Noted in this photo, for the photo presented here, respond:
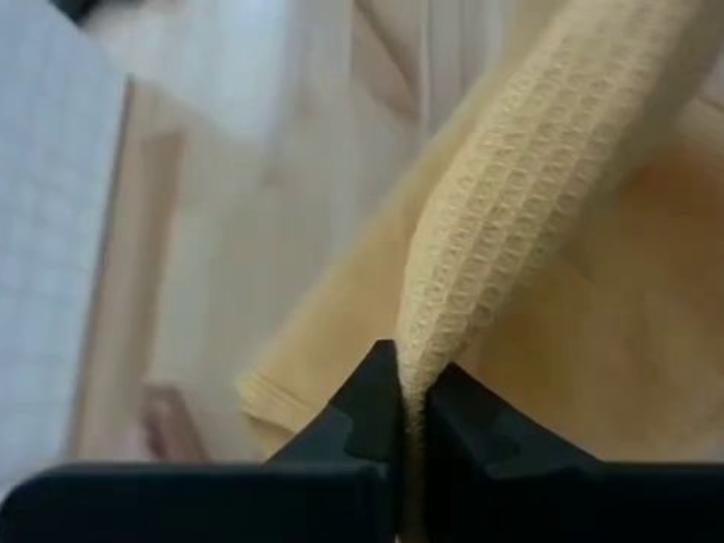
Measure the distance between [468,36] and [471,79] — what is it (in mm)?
28

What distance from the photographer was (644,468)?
35mm

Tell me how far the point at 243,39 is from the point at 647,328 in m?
0.33

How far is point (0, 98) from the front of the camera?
1.012 feet

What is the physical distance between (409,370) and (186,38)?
0.40 m

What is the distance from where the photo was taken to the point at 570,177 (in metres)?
0.10

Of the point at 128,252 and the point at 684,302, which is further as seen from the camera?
the point at 128,252

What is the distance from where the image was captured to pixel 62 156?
1.129 ft

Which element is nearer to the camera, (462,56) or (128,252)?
(462,56)

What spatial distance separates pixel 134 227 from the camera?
35.9 centimetres

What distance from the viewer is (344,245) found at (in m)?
0.27

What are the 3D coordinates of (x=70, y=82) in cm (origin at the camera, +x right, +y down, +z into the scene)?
(-21.6, -14.0, 35.7)

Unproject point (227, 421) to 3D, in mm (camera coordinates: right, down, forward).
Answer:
(-76, 85, 274)

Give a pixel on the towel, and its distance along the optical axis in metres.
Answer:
(418, 362), 0.091 metres

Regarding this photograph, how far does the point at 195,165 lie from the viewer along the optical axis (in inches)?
13.63

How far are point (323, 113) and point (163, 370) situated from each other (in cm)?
19.0

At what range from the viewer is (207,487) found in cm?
3.4

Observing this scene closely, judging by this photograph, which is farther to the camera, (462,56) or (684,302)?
(462,56)
